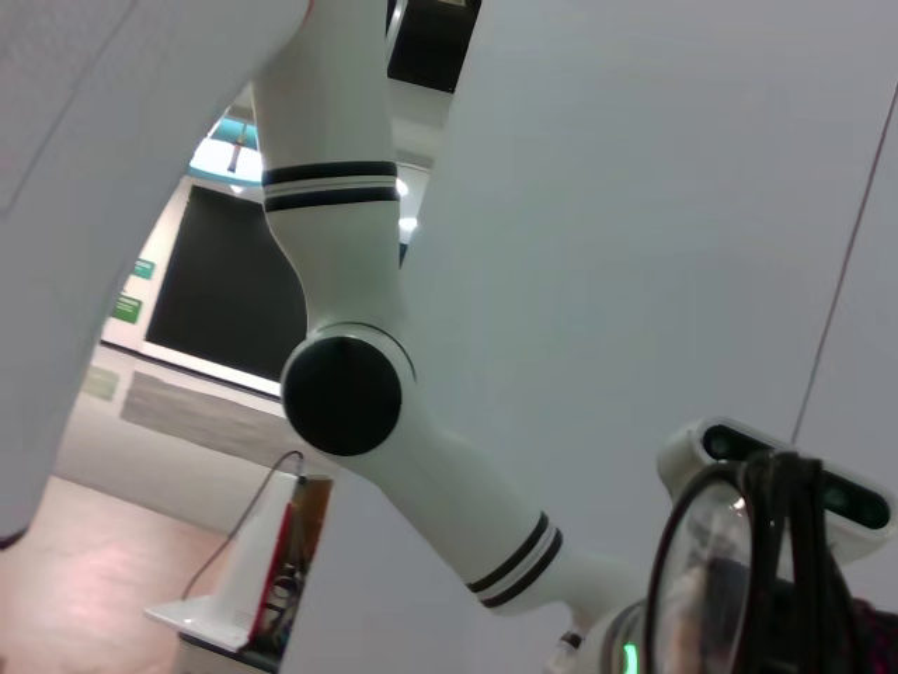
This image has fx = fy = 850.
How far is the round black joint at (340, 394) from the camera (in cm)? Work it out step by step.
Physical size ≈ 5.2 cm
Edges: (301, 354), (385, 439)
Apparent size = √((385 - 301)² + (439 - 354)²) = 120 px
Depth = focal length · physical size / apparent size = 850 · 5.2 / 120 = 36.8 cm
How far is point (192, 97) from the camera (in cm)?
27.2
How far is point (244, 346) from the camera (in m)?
3.44
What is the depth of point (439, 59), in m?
4.20
